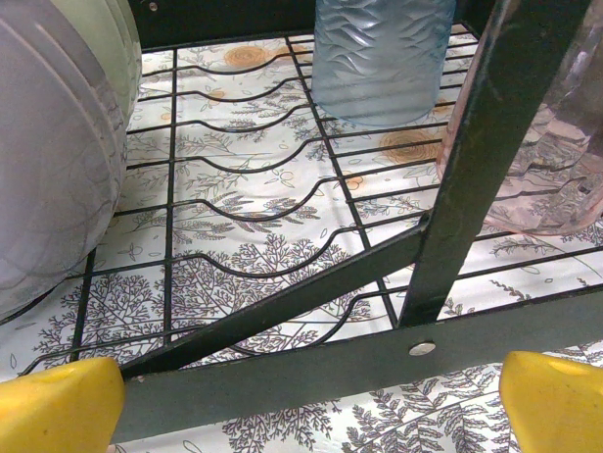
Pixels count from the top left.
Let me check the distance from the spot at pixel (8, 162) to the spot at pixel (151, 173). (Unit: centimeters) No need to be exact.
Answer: 14 cm
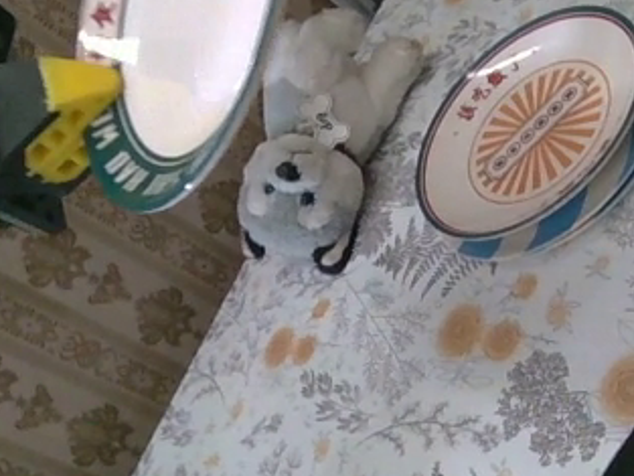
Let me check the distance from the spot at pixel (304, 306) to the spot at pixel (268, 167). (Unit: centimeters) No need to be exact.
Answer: 13 cm
